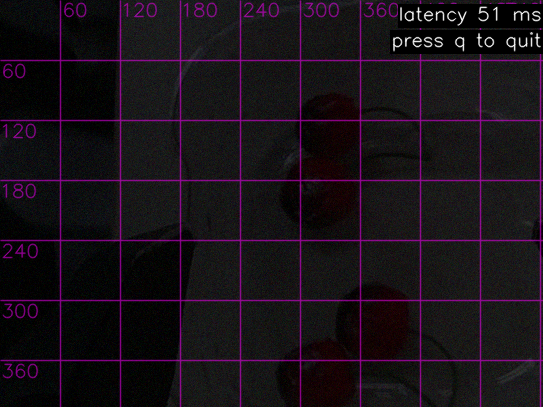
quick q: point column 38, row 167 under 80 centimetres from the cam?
Yes.
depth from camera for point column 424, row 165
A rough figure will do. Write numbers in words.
Twenty-three centimetres.
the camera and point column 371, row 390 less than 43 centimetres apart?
Yes.
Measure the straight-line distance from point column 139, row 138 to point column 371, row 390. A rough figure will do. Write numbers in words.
Seventeen centimetres.
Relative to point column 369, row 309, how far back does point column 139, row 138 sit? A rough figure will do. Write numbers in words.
Seven centimetres.
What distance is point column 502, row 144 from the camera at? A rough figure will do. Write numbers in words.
Twenty-two centimetres.
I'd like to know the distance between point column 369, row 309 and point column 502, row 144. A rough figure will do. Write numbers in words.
Ten centimetres.
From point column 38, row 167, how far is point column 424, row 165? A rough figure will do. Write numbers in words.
Thirty centimetres.
